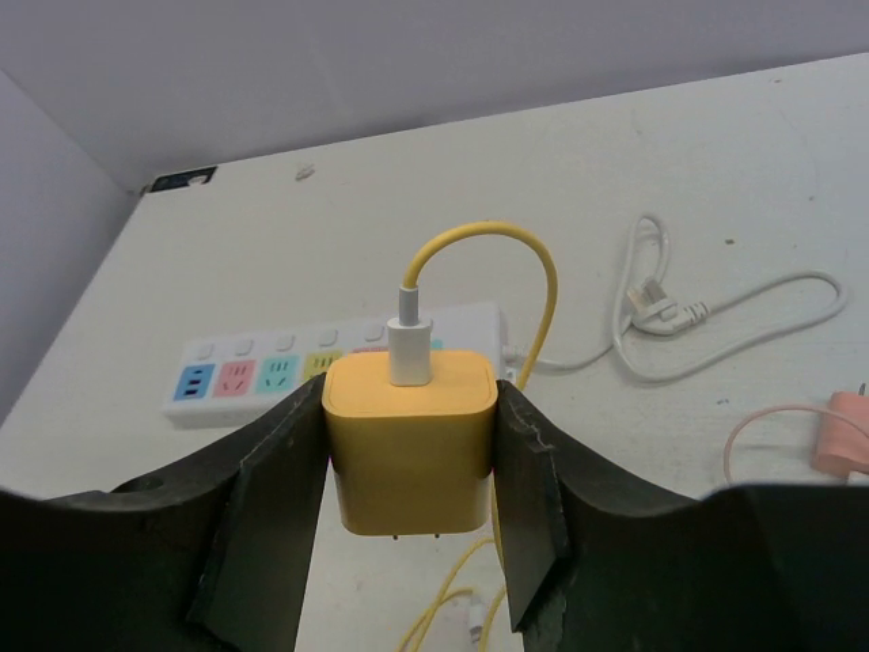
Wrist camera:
I'd like to know the width of the yellow plug at pixel 412,447.
Answer: 3.8 cm
Say which is more distant from the camera: the yellow plug at pixel 412,447 or the white power strip.
Answer: the white power strip
